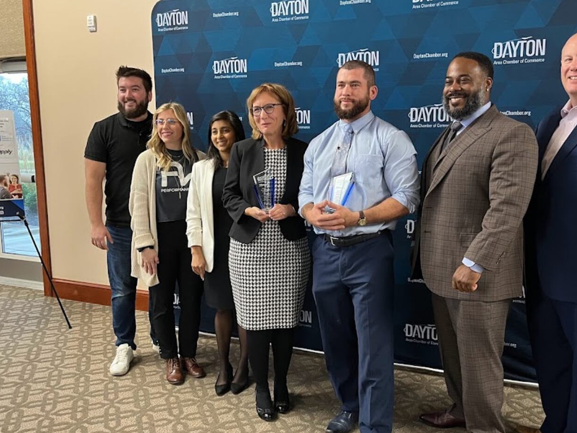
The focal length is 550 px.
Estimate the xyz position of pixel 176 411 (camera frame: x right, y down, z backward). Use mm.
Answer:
(-560, 978, -2759)

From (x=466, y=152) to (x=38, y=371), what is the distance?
2694 millimetres

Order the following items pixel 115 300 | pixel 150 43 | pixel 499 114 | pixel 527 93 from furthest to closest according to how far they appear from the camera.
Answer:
pixel 150 43 > pixel 115 300 > pixel 527 93 > pixel 499 114

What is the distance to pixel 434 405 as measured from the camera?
9.25 feet

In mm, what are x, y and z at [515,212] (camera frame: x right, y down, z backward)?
(811, -15, -1969)

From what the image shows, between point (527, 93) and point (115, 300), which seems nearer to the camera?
point (527, 93)

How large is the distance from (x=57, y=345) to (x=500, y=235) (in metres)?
2.94

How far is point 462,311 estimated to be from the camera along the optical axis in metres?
2.14

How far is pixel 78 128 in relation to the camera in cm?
439

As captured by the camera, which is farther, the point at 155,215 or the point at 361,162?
the point at 155,215

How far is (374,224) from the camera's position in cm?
226

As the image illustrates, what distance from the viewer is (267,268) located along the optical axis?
8.51ft

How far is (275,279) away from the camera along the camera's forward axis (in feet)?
8.53

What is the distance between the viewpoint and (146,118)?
3.33 meters

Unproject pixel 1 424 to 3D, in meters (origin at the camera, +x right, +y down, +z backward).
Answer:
(-1.38, 1.00, -2.66)

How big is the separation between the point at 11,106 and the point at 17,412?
3068 mm

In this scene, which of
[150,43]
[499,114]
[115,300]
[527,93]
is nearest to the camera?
[499,114]

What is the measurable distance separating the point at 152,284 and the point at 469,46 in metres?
2.10

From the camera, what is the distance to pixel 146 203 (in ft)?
9.87

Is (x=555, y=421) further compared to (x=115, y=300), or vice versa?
(x=115, y=300)

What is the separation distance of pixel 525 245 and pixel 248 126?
6.17 feet

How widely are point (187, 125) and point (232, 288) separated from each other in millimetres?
947

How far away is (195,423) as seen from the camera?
2.64 meters
